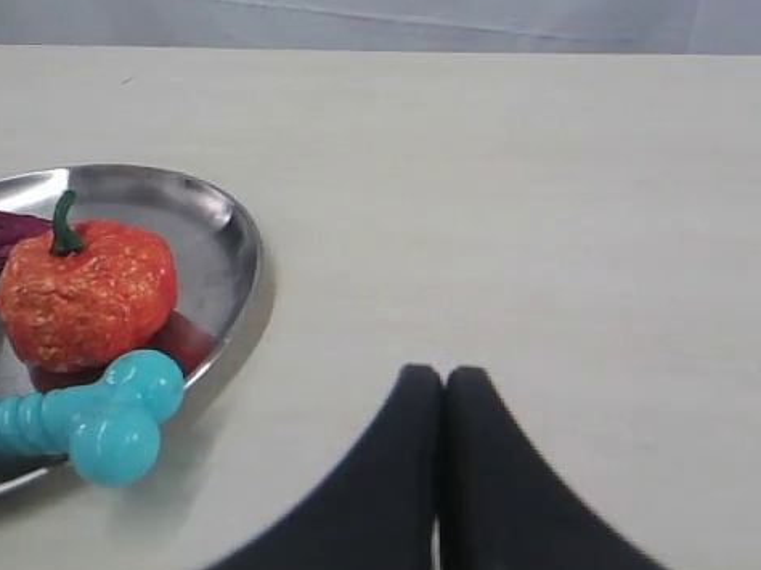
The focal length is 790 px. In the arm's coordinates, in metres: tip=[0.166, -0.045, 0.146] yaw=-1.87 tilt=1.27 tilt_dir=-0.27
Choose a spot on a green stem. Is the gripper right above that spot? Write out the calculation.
Green stem: pixel (68, 241)
Spot straight below the gripper: below the image
Gap right in the image ~ -0.178 m
Gap up in the image ~ 0.217 m
Image right, in the arm's axes = (cos(yaw), sin(yaw)) = (cos(-1.87), sin(-1.87)) = (-0.295, -0.956)
Image up, in the arm's axes = (-sin(yaw), cos(yaw)) = (0.956, -0.295)
Move = gap right * image right + gap up * image up = -0.178 * (-0.295, -0.956) + 0.217 * (0.956, -0.295) = (0.260, 0.106) m
Target = tip + move = (0.166, -0.045) + (0.260, 0.106) = (0.426, 0.061) m
Distance to move = sqrt(0.260**2 + 0.106**2) = 0.281 m
Lined up (within 0.02 m)? 0.281 >= 0.02, so no
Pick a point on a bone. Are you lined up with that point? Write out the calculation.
Bone: pixel (103, 424)
Spot straight below the gripper: below the image
Gap right in the image ~ -0.131 m
Gap up in the image ~ 0.115 m
Image right, in the arm's axes = (cos(yaw), sin(yaw)) = (cos(-1.87), sin(-1.87)) = (-0.295, -0.956)
Image up, in the arm's axes = (-sin(yaw), cos(yaw)) = (0.956, -0.295)
Move = gap right * image right + gap up * image up = -0.131 * (-0.295, -0.956) + 0.115 * (0.956, -0.295) = (0.149, 0.091) m
Target = tip + move = (0.166, -0.045) + (0.149, 0.091) = (0.315, 0.046) m
Distance to move = sqrt(0.149**2 + 0.091**2) = 0.175 m
Lined up (within 0.02 m)? 0.175 >= 0.02, so no
